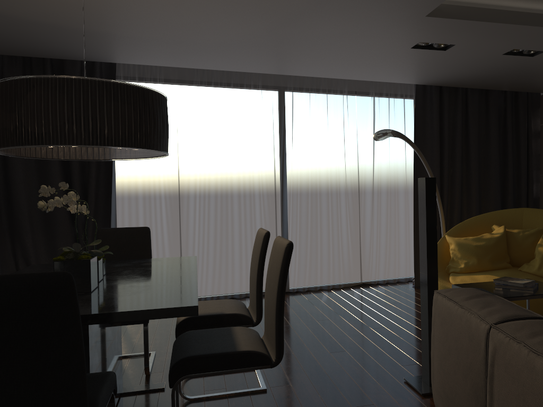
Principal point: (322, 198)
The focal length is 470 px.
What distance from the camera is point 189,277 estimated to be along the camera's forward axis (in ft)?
8.02

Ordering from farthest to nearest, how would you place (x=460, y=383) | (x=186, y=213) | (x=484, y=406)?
(x=186, y=213) > (x=460, y=383) > (x=484, y=406)

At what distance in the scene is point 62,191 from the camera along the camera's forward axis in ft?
15.1

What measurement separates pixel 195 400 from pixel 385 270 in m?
3.69

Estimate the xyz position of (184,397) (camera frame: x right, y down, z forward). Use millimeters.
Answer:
(-800, 1147, 2689)

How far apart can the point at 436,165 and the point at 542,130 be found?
1789mm

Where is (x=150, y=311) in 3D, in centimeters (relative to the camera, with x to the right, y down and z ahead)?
(-65, 43, 176)

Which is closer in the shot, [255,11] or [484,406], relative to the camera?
[484,406]

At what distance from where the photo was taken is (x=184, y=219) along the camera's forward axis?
17.0 feet

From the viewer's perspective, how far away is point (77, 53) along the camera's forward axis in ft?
13.8

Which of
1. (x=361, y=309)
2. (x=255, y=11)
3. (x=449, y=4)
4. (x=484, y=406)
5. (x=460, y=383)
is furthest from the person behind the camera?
(x=361, y=309)

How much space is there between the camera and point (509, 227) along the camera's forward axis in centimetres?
472

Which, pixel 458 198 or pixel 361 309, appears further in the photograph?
pixel 458 198

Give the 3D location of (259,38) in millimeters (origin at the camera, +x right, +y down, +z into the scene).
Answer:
(-532, -1343, 3901)

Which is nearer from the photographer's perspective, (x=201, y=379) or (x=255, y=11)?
(x=201, y=379)

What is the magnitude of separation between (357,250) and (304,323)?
5.91 feet

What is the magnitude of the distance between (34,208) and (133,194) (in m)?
0.91

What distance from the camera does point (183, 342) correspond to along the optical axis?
2.25 m

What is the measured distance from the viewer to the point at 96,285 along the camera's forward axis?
2.21 metres

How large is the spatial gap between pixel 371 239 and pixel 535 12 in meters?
3.19

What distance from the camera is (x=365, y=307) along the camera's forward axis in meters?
4.84

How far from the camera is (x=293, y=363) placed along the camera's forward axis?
3.27 m

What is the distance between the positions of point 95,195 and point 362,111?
326cm
